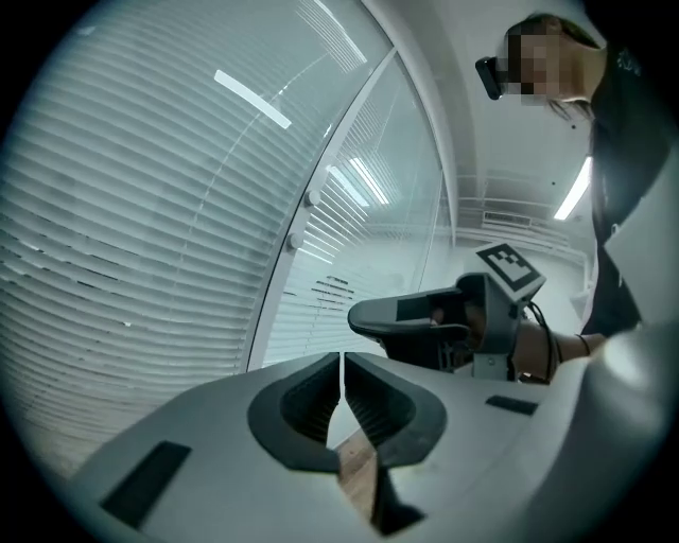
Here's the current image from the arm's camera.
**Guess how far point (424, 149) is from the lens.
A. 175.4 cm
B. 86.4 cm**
B.

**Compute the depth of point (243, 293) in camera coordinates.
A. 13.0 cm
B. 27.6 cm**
B.

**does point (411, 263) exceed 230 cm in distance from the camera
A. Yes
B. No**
B.

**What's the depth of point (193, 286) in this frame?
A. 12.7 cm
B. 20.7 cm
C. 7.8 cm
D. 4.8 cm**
B.

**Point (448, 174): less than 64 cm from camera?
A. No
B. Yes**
A.

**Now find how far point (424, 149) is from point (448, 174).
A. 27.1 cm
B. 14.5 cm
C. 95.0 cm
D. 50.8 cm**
C.

